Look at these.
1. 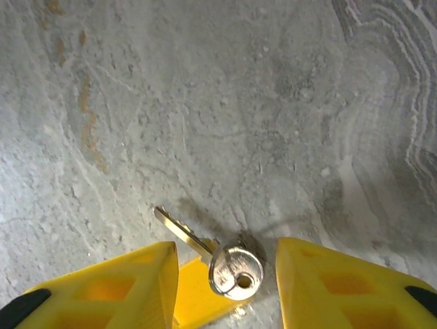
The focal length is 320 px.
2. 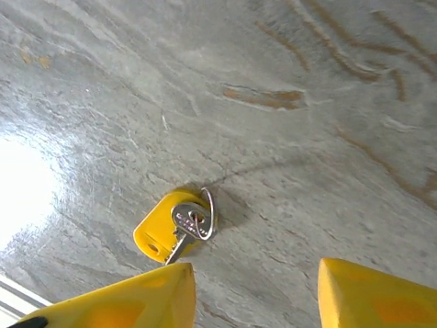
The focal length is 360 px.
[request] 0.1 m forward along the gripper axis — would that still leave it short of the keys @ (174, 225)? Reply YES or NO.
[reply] NO
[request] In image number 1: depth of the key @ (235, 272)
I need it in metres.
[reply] 0.103 m
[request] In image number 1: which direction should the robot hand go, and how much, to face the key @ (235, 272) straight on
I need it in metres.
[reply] 0.003 m to the right, 0.013 m down
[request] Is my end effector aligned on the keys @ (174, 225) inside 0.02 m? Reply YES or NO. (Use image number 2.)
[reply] NO
